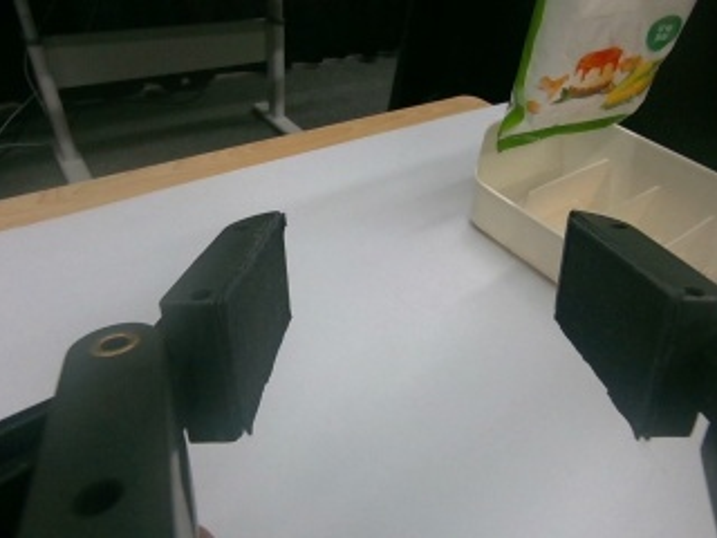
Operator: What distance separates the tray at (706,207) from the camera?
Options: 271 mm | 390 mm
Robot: 390 mm
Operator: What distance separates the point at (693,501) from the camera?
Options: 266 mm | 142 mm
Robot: 266 mm
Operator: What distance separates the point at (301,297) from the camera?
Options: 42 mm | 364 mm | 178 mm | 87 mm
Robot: 364 mm
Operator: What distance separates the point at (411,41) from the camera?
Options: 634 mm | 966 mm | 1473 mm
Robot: 1473 mm
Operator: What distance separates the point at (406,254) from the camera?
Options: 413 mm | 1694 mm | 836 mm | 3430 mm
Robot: 413 mm
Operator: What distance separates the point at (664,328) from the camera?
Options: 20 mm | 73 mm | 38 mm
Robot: 73 mm
